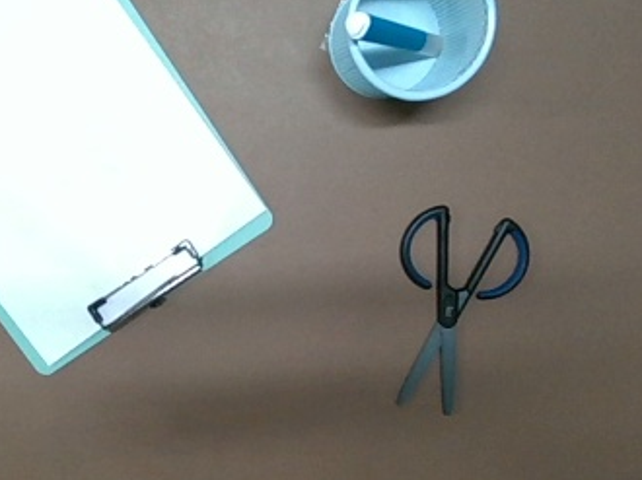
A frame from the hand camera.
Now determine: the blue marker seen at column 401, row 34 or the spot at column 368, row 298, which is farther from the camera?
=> the spot at column 368, row 298
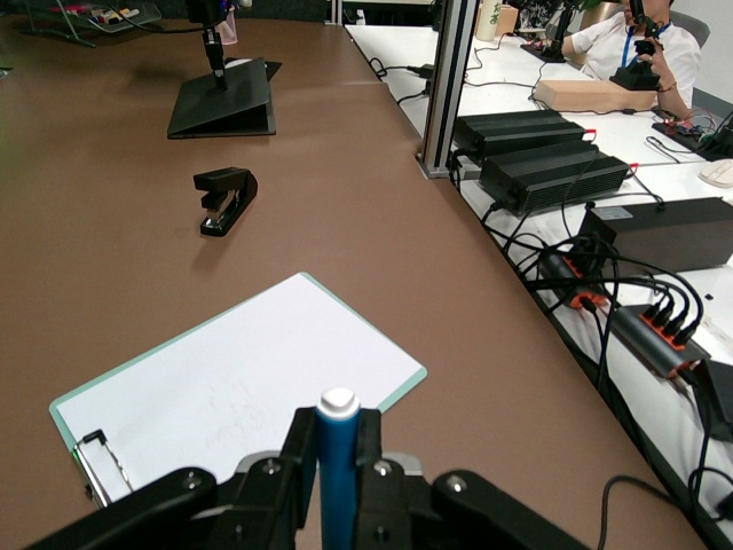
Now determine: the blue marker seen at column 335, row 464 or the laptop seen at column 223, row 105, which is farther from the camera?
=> the laptop
